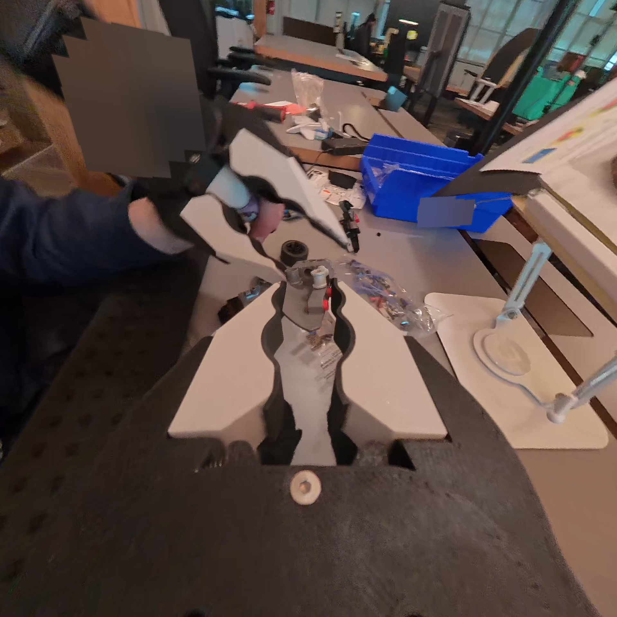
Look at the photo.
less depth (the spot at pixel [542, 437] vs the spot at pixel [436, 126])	The spot at pixel [542, 437].
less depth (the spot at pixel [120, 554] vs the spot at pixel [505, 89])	The spot at pixel [120, 554].
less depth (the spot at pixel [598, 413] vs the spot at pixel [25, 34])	The spot at pixel [25, 34].
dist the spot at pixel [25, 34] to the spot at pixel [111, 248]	9 inches.
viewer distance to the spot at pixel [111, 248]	12 inches.
